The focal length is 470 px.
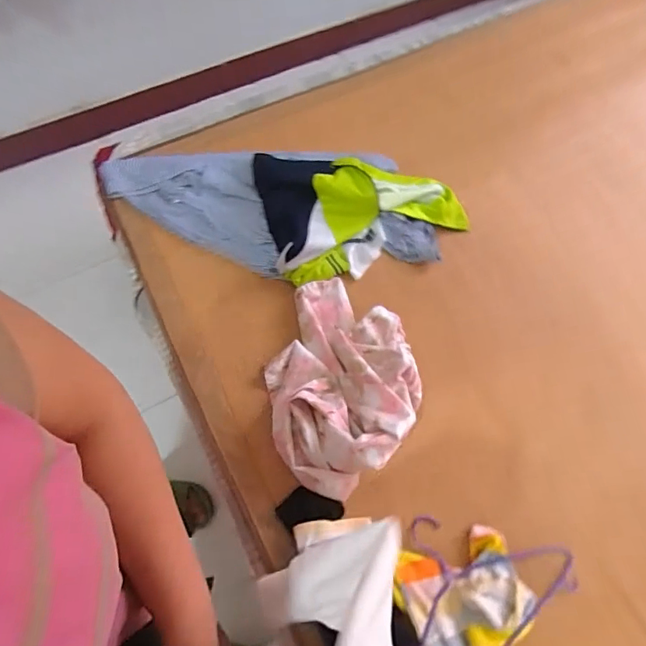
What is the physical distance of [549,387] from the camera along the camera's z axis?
91.4 centimetres

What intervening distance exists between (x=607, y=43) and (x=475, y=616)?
135.8cm

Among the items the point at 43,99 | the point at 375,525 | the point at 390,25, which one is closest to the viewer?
the point at 375,525

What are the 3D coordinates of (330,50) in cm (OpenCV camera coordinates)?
(2.6, -106.2, 170.8)

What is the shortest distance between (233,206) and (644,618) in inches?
40.24

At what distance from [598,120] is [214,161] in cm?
95.9

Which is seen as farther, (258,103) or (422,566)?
(258,103)

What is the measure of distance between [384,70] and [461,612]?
3.749 ft

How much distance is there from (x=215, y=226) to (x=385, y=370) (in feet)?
1.511

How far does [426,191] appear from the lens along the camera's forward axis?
39.10 inches

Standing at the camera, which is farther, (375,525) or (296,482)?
(296,482)

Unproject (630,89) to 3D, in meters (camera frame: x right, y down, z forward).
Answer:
(0.782, -0.598, 1.152)

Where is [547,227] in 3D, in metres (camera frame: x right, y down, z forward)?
(0.502, -0.219, 1.041)

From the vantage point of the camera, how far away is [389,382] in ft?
2.688

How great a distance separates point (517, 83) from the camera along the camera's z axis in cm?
114.9

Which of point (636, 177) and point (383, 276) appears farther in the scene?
point (636, 177)

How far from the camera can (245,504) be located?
2.616 ft

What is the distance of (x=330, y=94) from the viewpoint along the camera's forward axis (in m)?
1.111

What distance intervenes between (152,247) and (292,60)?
1.075 m

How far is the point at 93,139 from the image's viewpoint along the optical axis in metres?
1.492

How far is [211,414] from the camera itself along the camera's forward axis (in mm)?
855

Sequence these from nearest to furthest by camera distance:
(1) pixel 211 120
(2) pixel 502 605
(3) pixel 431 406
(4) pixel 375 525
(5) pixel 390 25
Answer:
(4) pixel 375 525 < (2) pixel 502 605 < (3) pixel 431 406 < (1) pixel 211 120 < (5) pixel 390 25

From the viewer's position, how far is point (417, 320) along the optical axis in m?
0.961
